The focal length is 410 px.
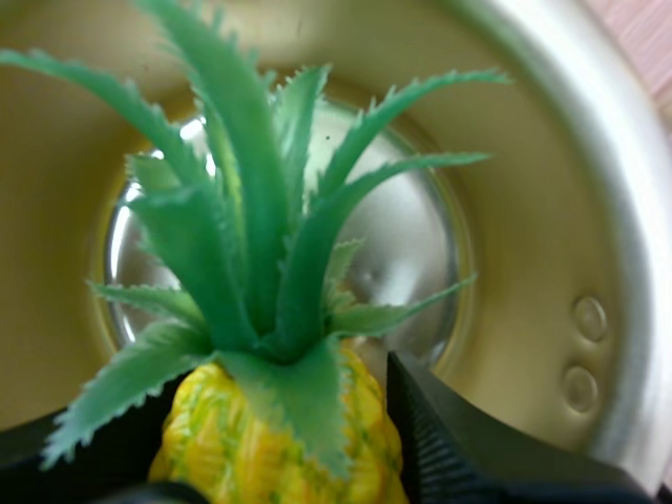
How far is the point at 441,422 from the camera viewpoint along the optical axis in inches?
2.79

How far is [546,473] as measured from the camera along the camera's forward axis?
0.054m

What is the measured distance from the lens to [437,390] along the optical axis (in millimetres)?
86

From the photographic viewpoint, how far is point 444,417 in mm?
73

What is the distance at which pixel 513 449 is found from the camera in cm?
6.1

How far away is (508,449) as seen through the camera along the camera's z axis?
61 mm

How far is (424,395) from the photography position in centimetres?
8.2
